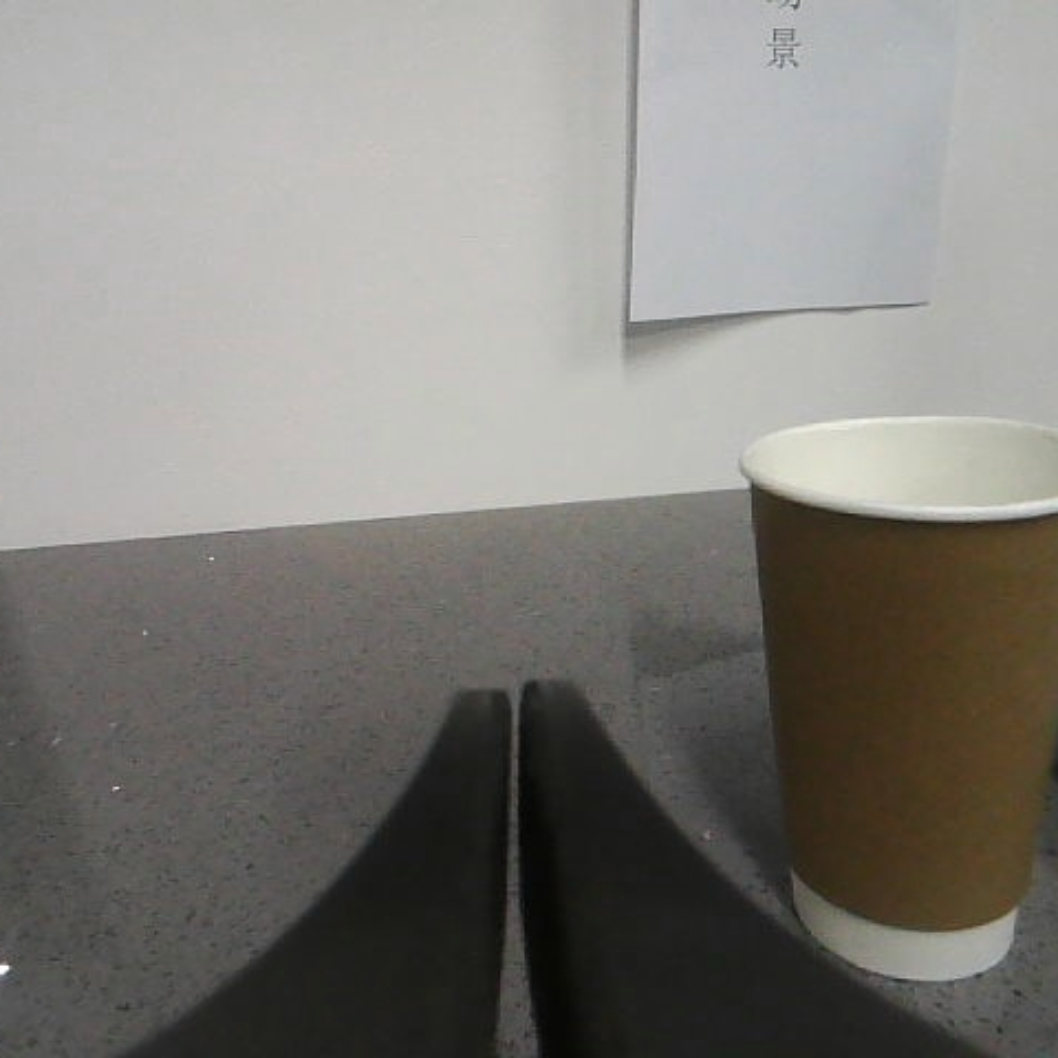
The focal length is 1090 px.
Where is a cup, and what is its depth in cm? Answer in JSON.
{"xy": [920, 686], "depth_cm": 25.4}
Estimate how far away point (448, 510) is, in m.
0.688
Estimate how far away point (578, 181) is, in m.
0.643
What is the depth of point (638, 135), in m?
0.624
